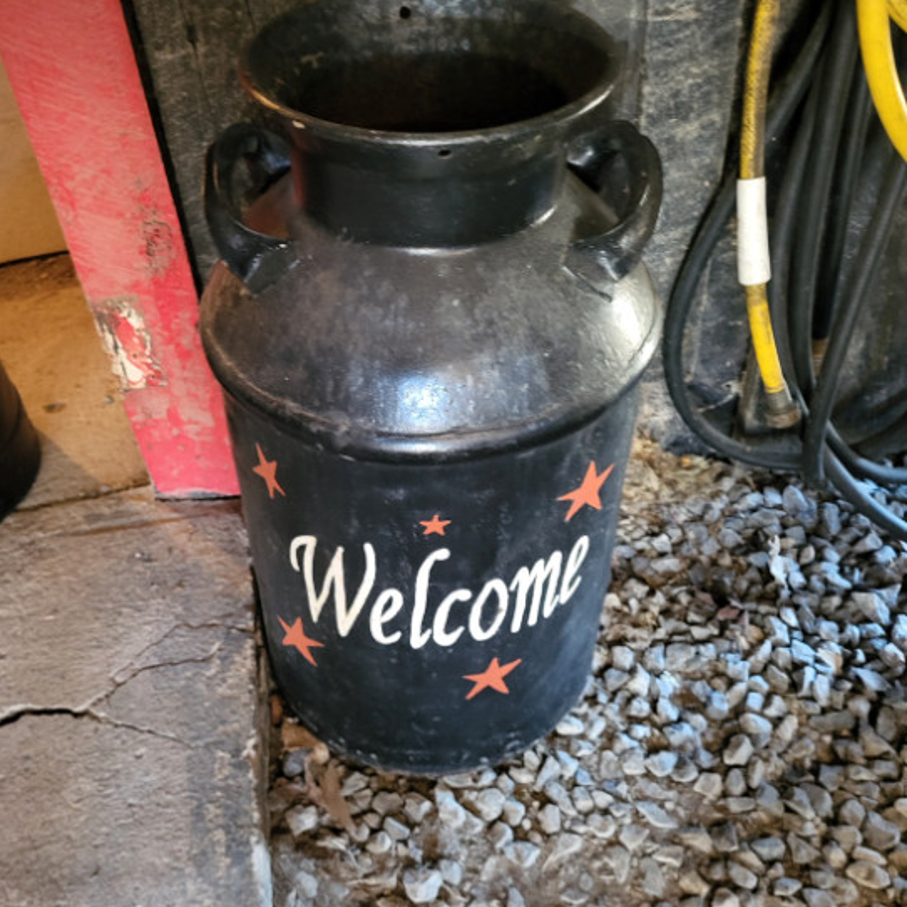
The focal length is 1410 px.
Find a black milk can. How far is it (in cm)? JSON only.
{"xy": [429, 358], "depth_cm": 95.5}
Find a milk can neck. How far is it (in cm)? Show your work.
Position in the image: (427, 184)
Endpoints: (297, 184), (558, 181)
Apparent size = √((558 - 297)² + (184 - 181)²) = 261 px
Physical size ≈ 17.6 cm
Depth = focal length × physical size / apparent size = 1410 × 17.6 / 261 = 95.1 cm
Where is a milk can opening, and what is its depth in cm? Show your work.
Position in the image: (429, 59)
Endpoints: (245, 62), (609, 56)
Apparent size = √((609 - 245)² + (62 - 56)²) = 364 px
Physical size ≈ 26.9 cm
Depth = focal length × physical size / apparent size = 1410 × 26.9 / 364 = 104.2 cm
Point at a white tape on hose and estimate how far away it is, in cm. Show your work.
Position in the image: (752, 231)
Endpoints: (752, 178), (753, 283)
Apparent size = √((753 - 752)² + (283 - 178)²) = 105 px
Physical size ≈ 9.4 cm
Depth = focal length × physical size / apparent size = 1410 × 9.4 / 105 = 126.2 cm
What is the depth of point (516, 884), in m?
1.184
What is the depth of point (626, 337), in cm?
100.9
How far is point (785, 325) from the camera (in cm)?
135.1
